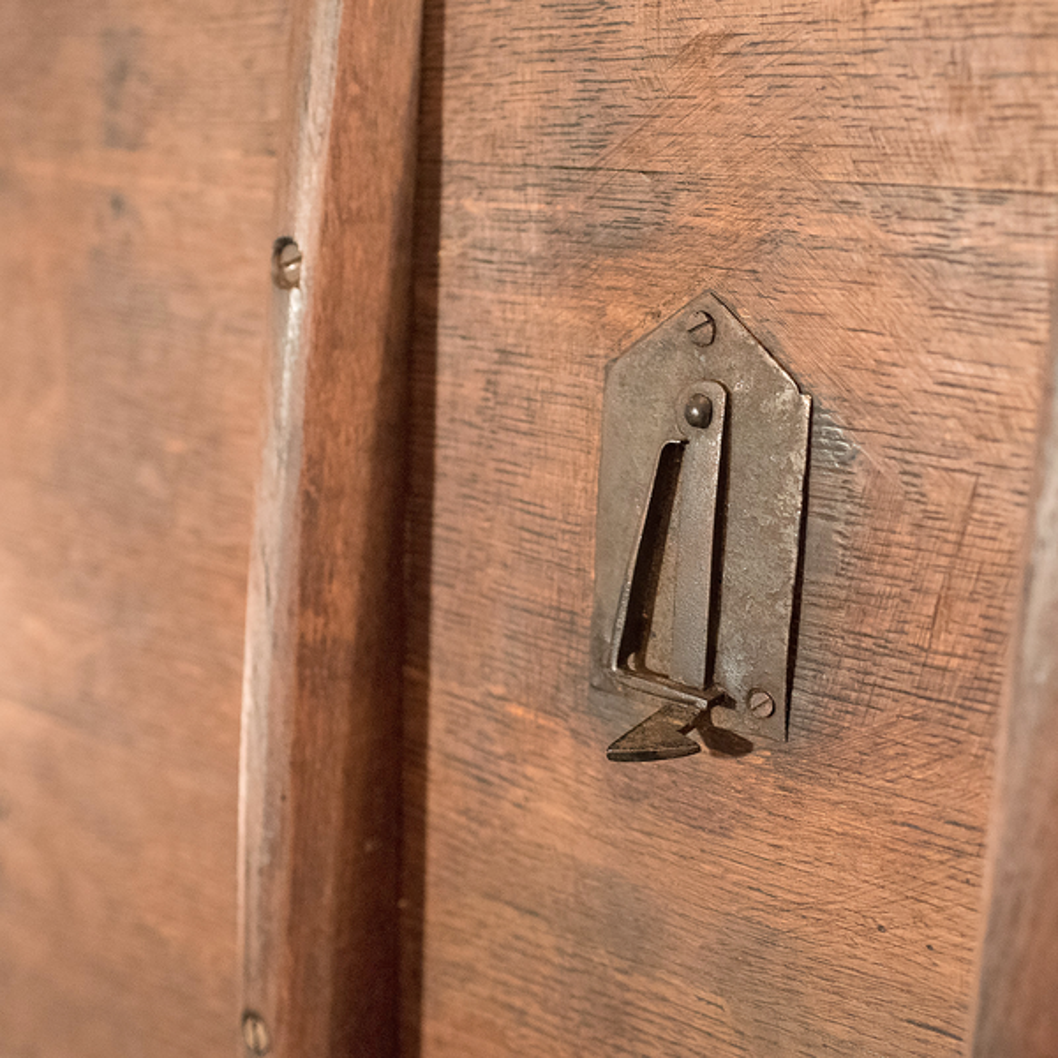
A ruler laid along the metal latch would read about 10.7 cm.
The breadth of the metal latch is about 4.6 cm.
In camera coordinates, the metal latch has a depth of 36.4 cm.
